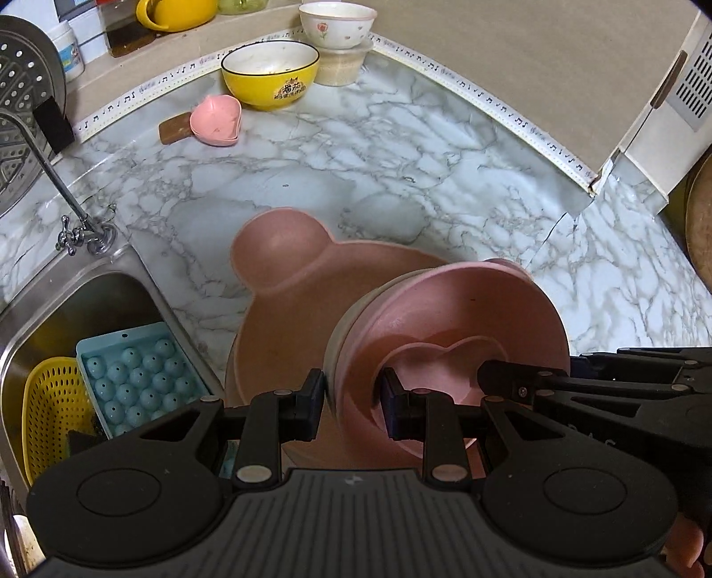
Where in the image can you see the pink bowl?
(450, 337)

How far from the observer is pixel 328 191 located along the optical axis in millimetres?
345

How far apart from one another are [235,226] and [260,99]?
0.188 metres

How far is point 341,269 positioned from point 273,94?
272mm

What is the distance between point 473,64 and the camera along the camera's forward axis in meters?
0.353

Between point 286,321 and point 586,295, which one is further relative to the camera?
point 586,295

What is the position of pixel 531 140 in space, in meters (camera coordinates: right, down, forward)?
(0.233, -0.204, 0.356)

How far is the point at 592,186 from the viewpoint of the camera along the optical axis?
331 mm

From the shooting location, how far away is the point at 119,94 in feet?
0.973

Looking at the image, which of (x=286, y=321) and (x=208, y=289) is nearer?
(x=286, y=321)

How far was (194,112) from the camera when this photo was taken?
35.1 cm

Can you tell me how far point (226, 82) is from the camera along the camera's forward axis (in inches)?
13.65

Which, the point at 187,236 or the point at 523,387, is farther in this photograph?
the point at 187,236

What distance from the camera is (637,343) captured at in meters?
0.309

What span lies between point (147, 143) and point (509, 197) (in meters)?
0.487

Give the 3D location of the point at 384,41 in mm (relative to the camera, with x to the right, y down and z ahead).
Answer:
(52, -409, 418)

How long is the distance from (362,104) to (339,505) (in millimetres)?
496

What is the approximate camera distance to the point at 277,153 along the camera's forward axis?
36.5cm
